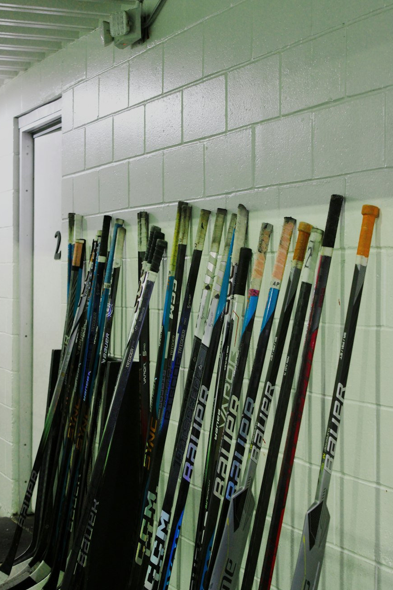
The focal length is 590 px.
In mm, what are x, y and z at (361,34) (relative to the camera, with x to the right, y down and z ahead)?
(436, -688, 1578)

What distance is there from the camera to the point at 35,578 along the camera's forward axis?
248 cm

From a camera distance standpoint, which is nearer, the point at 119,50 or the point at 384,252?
the point at 384,252

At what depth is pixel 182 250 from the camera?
214cm

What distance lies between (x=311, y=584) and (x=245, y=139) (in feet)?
4.35

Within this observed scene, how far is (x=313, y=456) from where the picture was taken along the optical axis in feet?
5.63

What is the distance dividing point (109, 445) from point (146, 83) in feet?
4.65

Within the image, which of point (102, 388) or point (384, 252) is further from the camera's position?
point (102, 388)

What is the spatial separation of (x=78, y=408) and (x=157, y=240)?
0.93 meters

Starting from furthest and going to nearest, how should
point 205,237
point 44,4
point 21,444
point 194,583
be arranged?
point 21,444 → point 44,4 → point 205,237 → point 194,583

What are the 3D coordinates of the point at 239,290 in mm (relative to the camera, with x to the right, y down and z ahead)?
(139, -15, 1889)

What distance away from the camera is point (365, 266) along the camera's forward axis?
1.52 metres

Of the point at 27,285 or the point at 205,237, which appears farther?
the point at 27,285

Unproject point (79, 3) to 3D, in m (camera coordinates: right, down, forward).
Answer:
(-0.49, -1.22, 2.50)

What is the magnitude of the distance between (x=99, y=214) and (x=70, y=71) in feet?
2.60

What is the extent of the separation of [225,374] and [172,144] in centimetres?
92

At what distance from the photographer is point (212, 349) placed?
1947 millimetres

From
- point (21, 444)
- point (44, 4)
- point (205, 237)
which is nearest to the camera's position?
point (205, 237)

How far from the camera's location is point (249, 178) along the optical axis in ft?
6.28

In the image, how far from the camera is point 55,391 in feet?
8.53

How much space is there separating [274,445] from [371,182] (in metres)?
0.76

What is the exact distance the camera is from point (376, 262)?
5.08 ft

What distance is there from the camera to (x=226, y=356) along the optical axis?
6.20 feet
